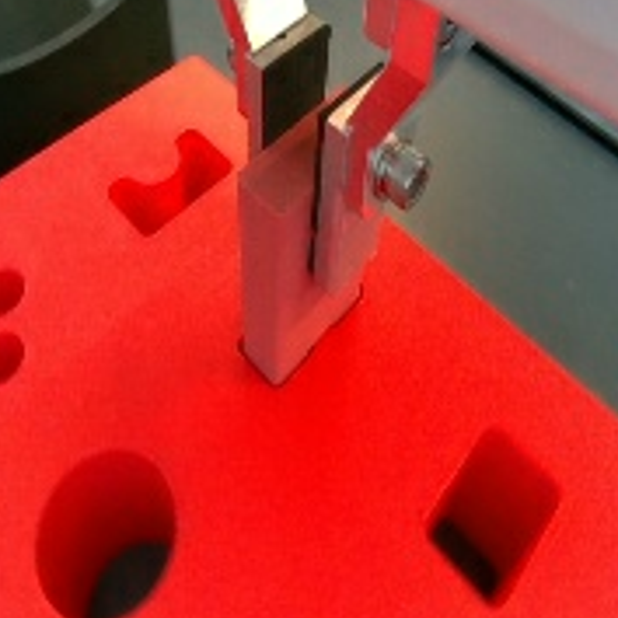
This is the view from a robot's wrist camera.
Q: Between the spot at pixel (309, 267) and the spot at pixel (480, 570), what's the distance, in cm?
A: 9.5 centimetres
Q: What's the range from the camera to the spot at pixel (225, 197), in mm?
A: 195 millimetres
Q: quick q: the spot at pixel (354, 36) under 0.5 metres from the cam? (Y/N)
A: Y
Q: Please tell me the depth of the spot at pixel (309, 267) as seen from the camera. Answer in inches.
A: 5.8 inches
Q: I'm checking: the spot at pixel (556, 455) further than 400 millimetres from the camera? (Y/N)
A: N
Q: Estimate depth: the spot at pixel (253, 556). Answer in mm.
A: 134 millimetres
